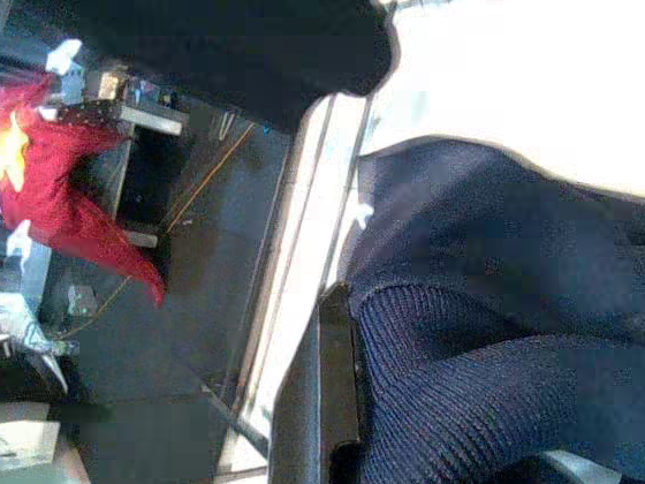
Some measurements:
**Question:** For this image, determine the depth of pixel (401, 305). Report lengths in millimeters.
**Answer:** 77

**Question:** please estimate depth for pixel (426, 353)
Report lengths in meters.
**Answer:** 0.071

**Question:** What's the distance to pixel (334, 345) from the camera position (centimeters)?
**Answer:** 7.3

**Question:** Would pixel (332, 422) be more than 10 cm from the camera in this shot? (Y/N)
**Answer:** N.

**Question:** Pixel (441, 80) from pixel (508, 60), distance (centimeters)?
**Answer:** 13.2

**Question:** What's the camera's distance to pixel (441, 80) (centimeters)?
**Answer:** 90.8

